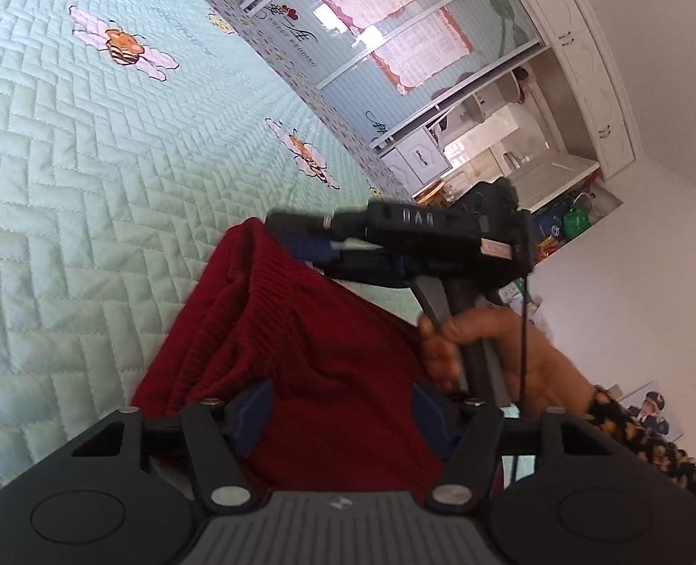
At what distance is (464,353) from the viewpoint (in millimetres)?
262

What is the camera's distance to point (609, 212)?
7.622 ft

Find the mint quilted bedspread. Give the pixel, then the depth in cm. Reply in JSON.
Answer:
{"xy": [44, 205], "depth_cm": 11.6}

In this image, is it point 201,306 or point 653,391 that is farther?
point 653,391

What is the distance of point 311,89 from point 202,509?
134.1cm

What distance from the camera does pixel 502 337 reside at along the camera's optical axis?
0.258 m

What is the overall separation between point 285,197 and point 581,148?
10.397 feet

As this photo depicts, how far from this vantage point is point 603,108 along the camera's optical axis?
7.096 ft

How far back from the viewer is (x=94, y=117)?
0.171m

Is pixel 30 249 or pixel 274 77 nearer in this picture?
pixel 30 249

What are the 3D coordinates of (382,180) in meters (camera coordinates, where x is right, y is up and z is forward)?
(0.113, 0.335, 1.197)

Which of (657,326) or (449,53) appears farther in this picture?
(449,53)

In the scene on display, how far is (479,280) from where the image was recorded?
269 millimetres

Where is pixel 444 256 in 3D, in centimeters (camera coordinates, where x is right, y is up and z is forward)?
(6.6, 1.8, 24.9)

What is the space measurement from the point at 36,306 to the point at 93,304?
0.026 metres

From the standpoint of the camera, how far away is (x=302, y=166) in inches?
19.05

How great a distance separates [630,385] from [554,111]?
224.4cm

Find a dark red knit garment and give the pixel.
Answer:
(306, 357)

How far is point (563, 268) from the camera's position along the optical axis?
7.753ft
